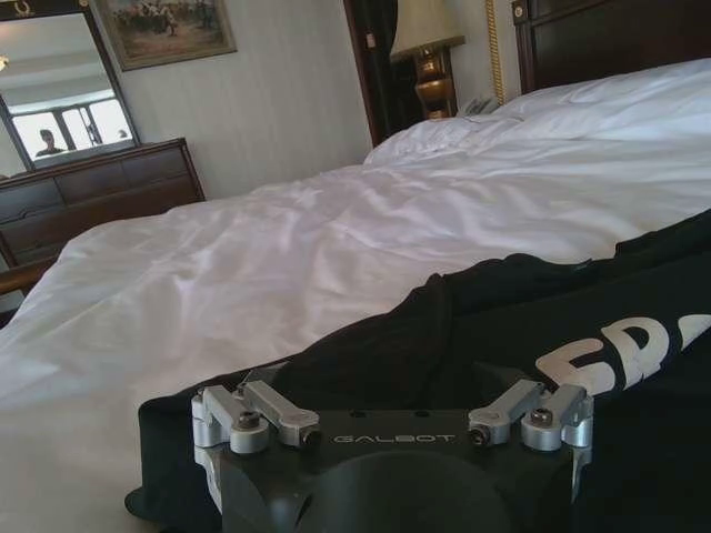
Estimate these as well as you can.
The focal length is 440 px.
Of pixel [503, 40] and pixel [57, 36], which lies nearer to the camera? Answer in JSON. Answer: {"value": "pixel [503, 40]"}
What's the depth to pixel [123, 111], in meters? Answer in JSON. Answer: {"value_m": 2.87}
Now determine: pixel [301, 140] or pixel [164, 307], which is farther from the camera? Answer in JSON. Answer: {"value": "pixel [301, 140]"}
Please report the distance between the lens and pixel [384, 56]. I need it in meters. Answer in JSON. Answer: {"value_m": 3.48}
